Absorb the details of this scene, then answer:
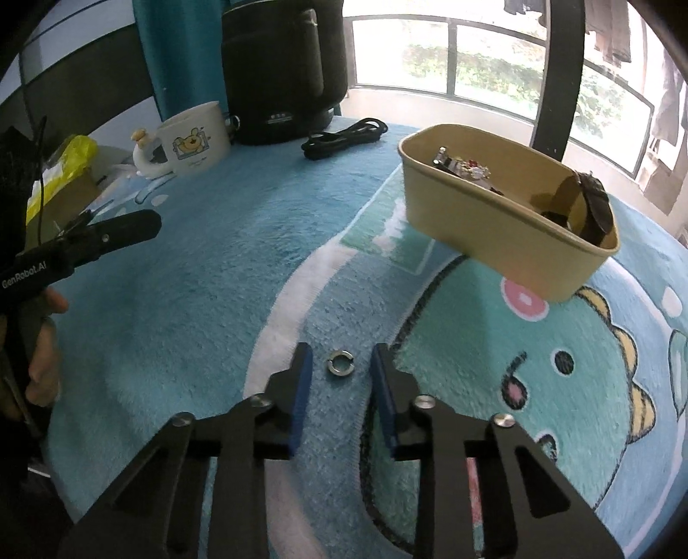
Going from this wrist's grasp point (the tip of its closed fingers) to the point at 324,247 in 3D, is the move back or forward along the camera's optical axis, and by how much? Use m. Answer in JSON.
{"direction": "forward", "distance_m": 0.046}

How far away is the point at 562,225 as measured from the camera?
151mm

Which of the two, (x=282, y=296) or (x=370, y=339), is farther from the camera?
(x=282, y=296)

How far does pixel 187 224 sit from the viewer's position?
21.1cm

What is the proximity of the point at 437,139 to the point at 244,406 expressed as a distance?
0.746 ft

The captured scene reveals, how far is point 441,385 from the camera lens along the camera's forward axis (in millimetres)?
112

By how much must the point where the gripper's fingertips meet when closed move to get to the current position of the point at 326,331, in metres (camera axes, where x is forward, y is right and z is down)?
(0.007, -0.009, -0.012)

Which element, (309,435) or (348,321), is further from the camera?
(348,321)

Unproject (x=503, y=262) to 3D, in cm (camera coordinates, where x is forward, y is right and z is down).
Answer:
(14.1, 10.0, -1.4)

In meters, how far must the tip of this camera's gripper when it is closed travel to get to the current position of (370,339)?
0.016

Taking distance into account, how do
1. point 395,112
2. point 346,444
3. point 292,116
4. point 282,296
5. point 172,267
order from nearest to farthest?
point 346,444
point 282,296
point 172,267
point 292,116
point 395,112

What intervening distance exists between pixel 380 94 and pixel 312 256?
1.895 metres

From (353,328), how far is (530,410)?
0.341 feet

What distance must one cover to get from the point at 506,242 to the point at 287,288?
0.133 metres

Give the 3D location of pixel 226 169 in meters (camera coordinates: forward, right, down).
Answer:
(0.275, -0.138, -0.139)

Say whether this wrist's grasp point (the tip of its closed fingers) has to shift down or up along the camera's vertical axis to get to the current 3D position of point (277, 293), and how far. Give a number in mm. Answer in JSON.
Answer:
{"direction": "up", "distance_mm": 31}

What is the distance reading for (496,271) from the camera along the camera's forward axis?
150mm

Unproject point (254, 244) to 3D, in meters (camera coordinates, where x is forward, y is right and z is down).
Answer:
(0.183, -0.063, -0.029)

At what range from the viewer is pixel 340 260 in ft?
0.548

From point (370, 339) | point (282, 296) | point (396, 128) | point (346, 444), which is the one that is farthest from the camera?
point (396, 128)

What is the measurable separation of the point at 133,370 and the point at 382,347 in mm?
153

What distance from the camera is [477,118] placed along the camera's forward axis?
4.167ft

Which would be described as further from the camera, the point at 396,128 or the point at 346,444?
the point at 396,128

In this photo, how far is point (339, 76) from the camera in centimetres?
22.9

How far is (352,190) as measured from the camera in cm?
21.8

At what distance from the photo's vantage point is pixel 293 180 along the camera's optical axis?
237 millimetres

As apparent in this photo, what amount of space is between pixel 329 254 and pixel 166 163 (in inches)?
12.41
